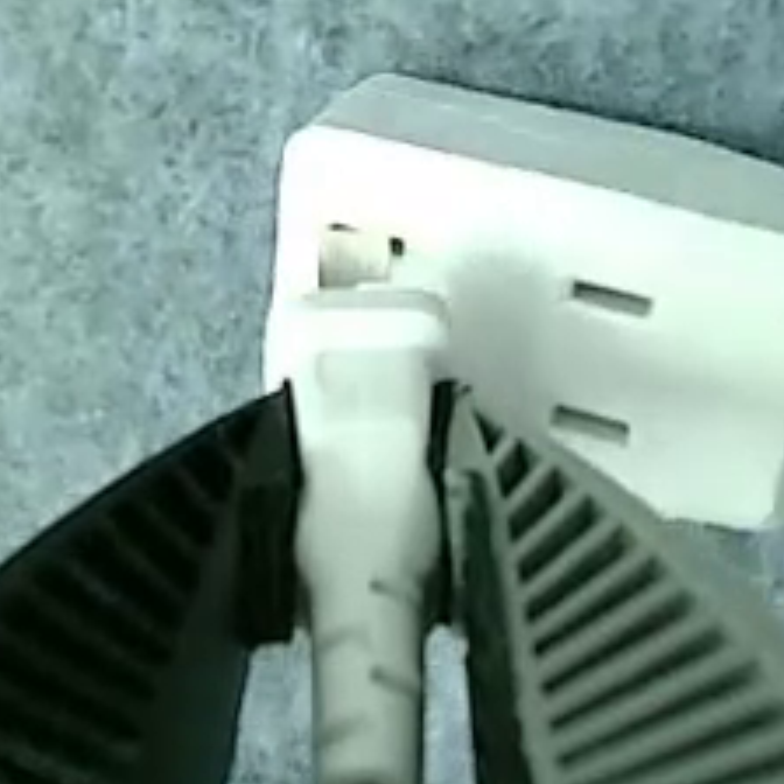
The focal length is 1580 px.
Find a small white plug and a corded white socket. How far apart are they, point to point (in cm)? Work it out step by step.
Small white plug: at (351, 348), depth ≈ 13.1 cm
Corded white socket: at (649, 285), depth ≈ 14.0 cm
Difference in the image plane ≈ 2.7 cm
Depth difference = 14.0 − 13.1 = 0.9 cm
Straight-line distance = √(difference in the image plane² + depth difference²) = √(2.7² + 0.9²) = 2.8 cm
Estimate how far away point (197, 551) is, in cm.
11.0
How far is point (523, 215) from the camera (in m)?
0.140
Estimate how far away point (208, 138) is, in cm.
16.7
